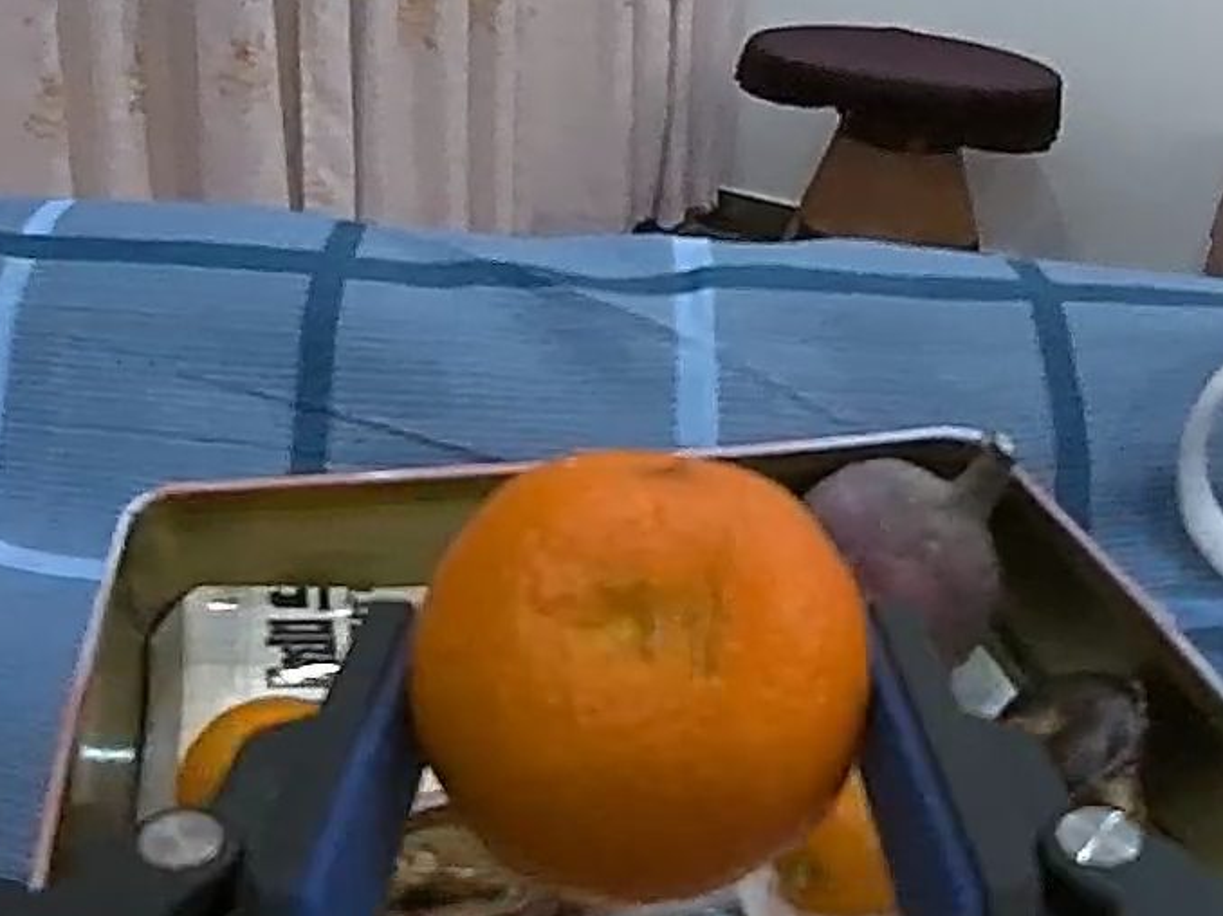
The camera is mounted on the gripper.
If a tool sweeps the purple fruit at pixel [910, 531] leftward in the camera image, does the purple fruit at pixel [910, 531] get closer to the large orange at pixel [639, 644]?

Yes

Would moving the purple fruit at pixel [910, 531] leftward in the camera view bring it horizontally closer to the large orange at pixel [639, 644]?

Yes

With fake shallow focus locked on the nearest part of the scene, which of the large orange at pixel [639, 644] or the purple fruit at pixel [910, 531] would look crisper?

The large orange

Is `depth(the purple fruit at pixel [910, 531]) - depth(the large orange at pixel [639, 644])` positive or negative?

Positive

